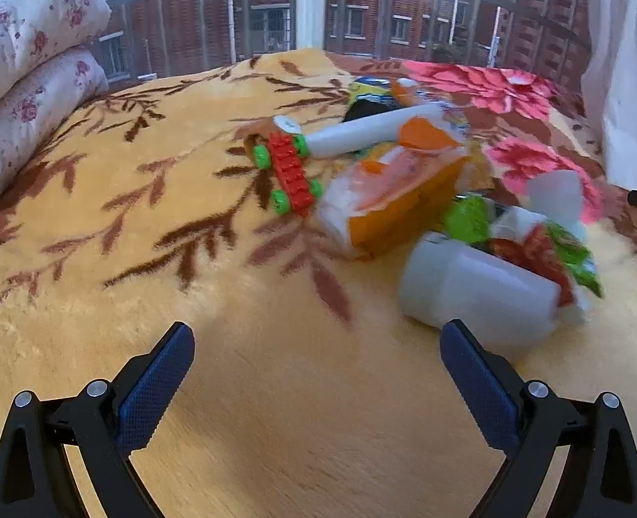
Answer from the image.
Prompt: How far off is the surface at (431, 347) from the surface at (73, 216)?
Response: 31.7 centimetres

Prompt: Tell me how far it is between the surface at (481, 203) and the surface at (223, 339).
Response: 18.0 centimetres

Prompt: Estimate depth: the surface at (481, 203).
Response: 18.3 centimetres

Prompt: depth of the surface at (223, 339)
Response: 15.2 centimetres

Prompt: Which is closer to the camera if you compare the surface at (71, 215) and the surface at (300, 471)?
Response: The surface at (300, 471)

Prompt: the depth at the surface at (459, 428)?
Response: 11.3 centimetres

